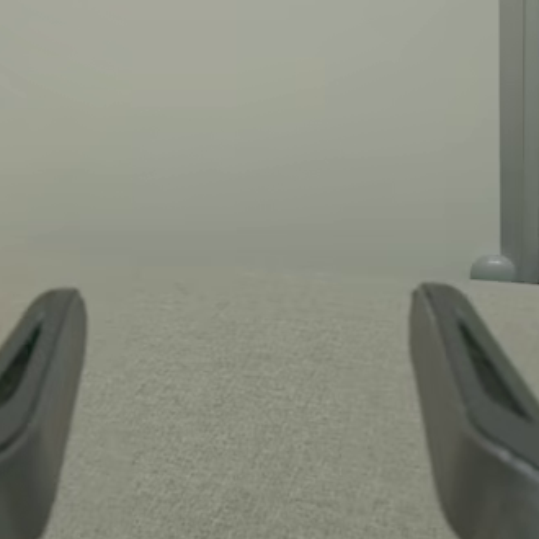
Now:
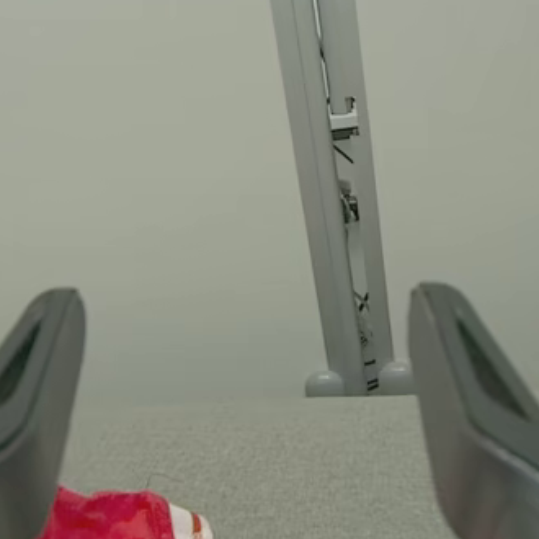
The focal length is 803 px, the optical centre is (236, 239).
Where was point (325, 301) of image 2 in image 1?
[508, 173]
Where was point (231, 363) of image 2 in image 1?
[389, 240]
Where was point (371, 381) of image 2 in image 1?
out of view
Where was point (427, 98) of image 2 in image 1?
out of view
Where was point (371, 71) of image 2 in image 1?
out of view
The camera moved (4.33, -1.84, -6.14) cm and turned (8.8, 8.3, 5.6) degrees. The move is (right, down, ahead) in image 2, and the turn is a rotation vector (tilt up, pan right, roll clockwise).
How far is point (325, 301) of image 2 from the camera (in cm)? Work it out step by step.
In image 1: (508, 173)
Lens distortion: small
Without the rotation = (508, 173) rotated by (-8.8, -8.3, -5.6) degrees = (382, 277)
Parallax in x = 382 - 325 = 57 px
Pixels from centre = 382 - 236 = 146 px
Depth = (focal length × move right - pixels from centre × move ahead) / parallax = (803 × 4.33 - 146 × (-6.14)) / 57 = (3476.99 - (-896.44)) / 57 = 4373.43 / 57 = 76.7 cm
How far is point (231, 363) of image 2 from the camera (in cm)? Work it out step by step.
In image 1: (389, 240)
Lens distortion: small
Without the rotation = (389, 240) rotated by (-8.8, -8.3, -5.6) degrees = (277, 354)
Parallax in x = 277 - 231 = 46 px
Pixels from centre = 277 - 236 = 41 px
Depth = (focal length × move right - pixels from centre × move ahead) / parallax = (803 × 4.33 - 41 × (-6.14)) / 46 = (3476.99 - (-251.74)) / 46 = 3728.73 / 46 = 81.1 cm
